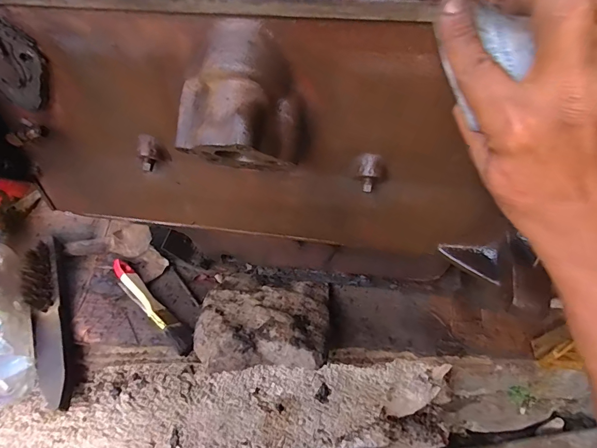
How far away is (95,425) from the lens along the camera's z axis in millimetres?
453

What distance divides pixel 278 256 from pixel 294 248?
0.106ft

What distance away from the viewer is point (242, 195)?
374 millimetres

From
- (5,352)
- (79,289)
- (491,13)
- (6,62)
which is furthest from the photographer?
(79,289)

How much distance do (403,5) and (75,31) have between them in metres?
0.23

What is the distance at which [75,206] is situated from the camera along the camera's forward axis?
1.405 feet

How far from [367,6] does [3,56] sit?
0.28 m

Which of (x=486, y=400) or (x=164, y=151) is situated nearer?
(x=164, y=151)

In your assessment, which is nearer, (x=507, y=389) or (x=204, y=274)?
(x=204, y=274)

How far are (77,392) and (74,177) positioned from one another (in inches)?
9.84

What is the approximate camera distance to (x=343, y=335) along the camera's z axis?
47.9cm

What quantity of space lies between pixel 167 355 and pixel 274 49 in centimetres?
37.4

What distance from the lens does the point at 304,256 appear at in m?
0.47

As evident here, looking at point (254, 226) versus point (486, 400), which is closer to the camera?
point (254, 226)

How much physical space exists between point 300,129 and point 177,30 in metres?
0.11

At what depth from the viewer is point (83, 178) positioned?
1.316 ft

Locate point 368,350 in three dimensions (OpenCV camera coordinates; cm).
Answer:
(8.4, 15.3, 47.1)

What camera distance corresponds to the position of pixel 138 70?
0.29m

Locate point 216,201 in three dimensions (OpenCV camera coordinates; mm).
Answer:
(-81, -22, 384)

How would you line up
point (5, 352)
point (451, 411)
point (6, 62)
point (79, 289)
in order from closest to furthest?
point (6, 62), point (5, 352), point (79, 289), point (451, 411)

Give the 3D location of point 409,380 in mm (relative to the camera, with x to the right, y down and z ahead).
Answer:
(153, 216, 536)

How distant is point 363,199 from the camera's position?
1.132 feet

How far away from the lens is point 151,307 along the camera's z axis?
1.561 feet
